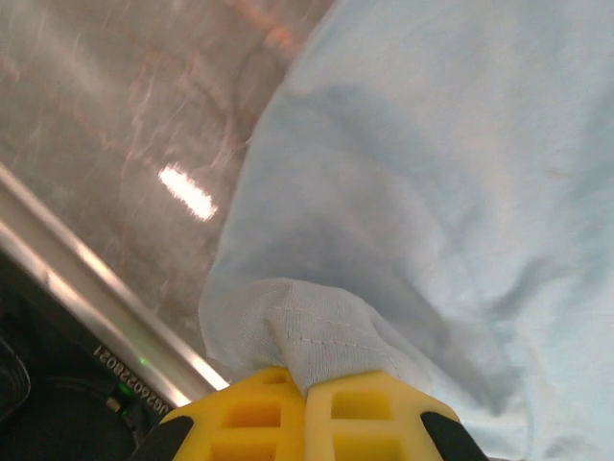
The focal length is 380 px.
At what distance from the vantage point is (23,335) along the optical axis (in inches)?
6.87

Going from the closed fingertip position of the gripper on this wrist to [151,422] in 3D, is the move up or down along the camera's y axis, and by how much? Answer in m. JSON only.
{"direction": "down", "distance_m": 0.058}

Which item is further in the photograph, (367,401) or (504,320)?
(504,320)

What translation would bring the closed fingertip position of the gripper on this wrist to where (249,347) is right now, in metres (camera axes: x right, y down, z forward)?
(-0.015, -0.004, 0.005)

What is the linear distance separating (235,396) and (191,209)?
4.07 inches

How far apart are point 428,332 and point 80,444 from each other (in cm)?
15.3

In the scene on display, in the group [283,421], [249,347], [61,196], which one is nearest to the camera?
[283,421]

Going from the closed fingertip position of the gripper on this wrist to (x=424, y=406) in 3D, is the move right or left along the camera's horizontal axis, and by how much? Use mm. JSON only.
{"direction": "right", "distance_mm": 20}

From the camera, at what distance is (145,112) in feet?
0.490

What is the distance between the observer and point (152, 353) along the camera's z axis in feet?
0.599

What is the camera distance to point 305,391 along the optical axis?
7.2 centimetres

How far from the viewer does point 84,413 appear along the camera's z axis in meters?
0.162

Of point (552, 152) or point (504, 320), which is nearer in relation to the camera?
point (552, 152)

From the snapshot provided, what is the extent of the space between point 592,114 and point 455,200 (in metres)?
0.060

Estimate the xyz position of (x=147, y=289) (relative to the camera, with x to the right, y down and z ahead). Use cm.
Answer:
(-7.1, 2.7, 17.2)

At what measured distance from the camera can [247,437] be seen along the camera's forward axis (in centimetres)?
5.9

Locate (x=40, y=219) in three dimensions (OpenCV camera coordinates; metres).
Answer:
(-0.116, -0.005, 0.166)

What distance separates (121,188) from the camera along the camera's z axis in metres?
0.159

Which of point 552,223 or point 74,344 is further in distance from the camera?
point 74,344

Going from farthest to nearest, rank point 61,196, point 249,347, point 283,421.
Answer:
point 61,196 > point 249,347 > point 283,421

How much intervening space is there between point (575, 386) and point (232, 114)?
198 millimetres

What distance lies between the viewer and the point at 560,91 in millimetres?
142

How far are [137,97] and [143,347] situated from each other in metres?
0.114

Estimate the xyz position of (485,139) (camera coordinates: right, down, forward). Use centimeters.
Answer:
(7.2, -3.6, 14.7)

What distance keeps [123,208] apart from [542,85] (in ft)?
0.575

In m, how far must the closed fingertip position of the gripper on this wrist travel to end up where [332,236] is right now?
0.074

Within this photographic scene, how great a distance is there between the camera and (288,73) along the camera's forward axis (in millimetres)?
143
